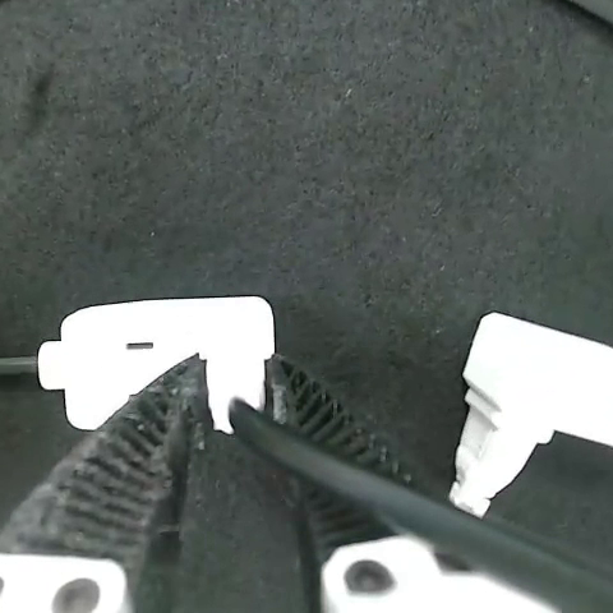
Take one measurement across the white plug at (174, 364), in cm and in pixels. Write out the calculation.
Real size ~ 5.1 cm
Opposite edges: (38, 364), (264, 364)
Apparent size = 264 - 38 = 226 px
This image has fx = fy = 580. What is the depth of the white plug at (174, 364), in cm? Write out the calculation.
Distance from the camera = focal length * real size / apparent size = 580 * 5.1 / 226 = 13.1 cm
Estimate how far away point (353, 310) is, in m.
0.154
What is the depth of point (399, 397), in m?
0.155
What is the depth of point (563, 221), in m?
0.158
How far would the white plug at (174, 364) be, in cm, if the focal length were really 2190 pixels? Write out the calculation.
Distance from the camera = focal length * real size / apparent size = 2190 * 5.1 / 226 = 49.4 cm
